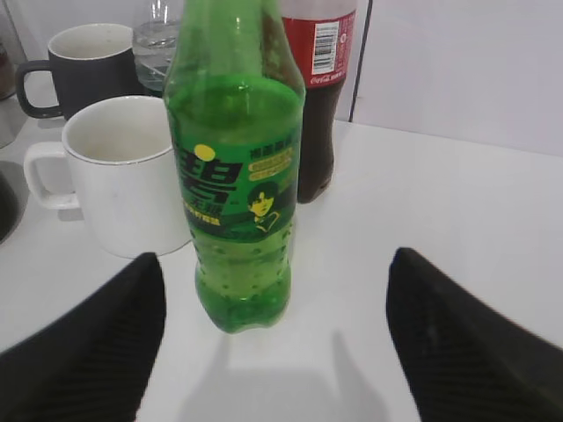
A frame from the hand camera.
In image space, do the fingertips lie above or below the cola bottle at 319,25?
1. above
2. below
2
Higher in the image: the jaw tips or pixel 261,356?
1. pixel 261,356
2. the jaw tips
2
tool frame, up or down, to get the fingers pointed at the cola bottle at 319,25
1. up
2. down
1
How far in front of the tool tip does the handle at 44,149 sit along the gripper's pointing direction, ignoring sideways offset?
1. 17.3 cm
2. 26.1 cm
1
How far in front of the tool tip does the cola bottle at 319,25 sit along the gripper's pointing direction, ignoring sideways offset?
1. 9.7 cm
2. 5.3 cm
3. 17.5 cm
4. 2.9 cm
3
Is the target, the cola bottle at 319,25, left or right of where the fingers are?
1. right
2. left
1
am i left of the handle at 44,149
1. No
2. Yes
1
